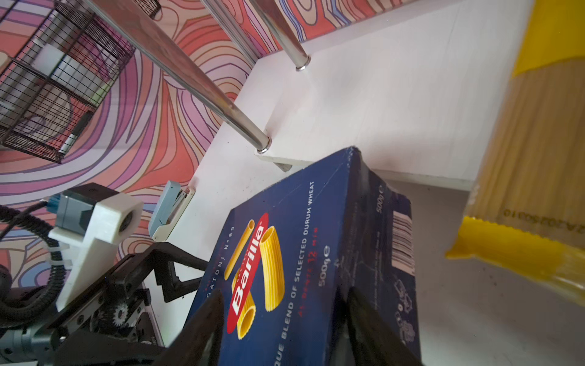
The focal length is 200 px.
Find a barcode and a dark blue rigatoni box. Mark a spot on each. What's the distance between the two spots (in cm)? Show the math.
Barcode: at (403, 248), depth ≈ 12.8 cm
Dark blue rigatoni box: at (320, 237), depth ≈ 11.2 cm
Gap across the image ≈ 5.6 cm
Depth gap = 12.8 − 11.2 = 1.6 cm
Distance = √(gap across the image² + depth gap²) = √(5.6² + 1.6²) = 5.8 cm
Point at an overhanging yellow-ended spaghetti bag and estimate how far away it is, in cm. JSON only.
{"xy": [522, 226], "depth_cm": 10.5}
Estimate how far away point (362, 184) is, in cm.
12.1
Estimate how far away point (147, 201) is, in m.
0.608
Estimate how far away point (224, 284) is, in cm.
17.5
